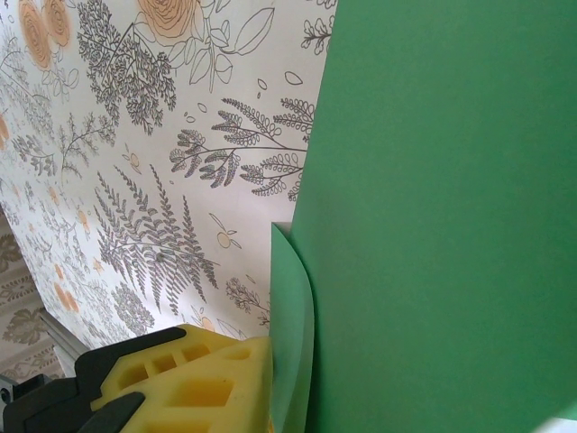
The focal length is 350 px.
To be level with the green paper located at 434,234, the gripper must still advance 0.9 cm.
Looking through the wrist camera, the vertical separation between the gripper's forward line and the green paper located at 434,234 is 3.0 cm up.
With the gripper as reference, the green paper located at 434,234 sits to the right.
